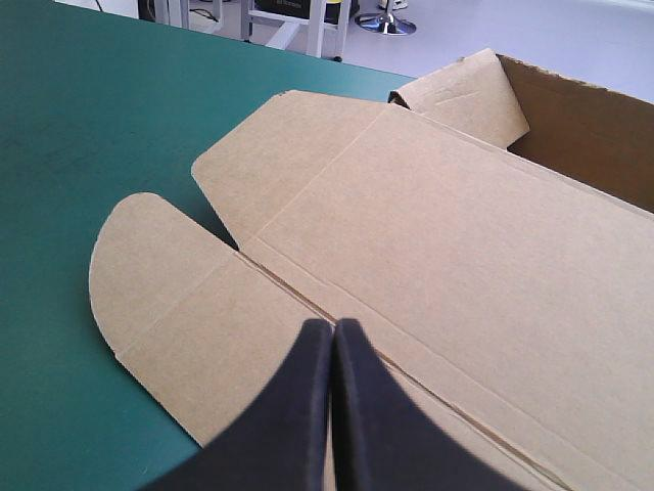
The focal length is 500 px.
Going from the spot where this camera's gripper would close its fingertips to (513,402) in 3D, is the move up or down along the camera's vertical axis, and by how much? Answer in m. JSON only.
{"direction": "down", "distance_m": 0.063}

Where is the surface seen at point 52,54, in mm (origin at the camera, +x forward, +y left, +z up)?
(633, 339, 207)

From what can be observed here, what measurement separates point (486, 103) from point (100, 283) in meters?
0.383

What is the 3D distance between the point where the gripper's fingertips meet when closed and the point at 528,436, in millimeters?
186

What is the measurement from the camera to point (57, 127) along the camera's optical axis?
50.1cm

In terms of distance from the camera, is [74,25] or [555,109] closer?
[555,109]

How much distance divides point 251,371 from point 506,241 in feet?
0.598

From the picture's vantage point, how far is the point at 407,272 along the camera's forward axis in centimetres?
32.3

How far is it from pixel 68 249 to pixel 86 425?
0.148 meters

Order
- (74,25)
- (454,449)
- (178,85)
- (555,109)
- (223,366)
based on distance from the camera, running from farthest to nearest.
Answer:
(74,25)
(178,85)
(555,109)
(223,366)
(454,449)

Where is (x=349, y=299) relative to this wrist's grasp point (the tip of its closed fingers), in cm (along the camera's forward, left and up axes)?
(19.1, -1.4, -1.6)

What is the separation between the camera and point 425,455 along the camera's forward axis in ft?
0.221

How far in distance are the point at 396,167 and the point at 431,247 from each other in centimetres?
7.6

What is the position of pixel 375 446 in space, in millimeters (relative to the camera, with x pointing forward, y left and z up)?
(70, -7, -31)

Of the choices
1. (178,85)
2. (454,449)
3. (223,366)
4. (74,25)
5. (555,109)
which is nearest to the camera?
(454,449)

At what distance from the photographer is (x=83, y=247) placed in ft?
1.231

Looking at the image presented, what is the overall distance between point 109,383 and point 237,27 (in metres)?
2.190

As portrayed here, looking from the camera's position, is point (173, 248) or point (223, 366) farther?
point (173, 248)

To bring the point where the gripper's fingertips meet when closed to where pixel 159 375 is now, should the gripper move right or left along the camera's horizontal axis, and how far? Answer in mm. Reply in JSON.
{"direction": "left", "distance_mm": 98}

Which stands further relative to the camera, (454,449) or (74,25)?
(74,25)

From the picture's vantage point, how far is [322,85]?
670mm

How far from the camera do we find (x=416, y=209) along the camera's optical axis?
35.4 cm

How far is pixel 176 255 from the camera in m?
0.348

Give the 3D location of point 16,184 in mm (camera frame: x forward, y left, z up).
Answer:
(423, 256, 31)

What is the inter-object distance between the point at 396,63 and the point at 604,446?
2335mm

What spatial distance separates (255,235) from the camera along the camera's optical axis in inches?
13.88

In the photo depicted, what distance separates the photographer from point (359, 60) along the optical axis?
2385mm
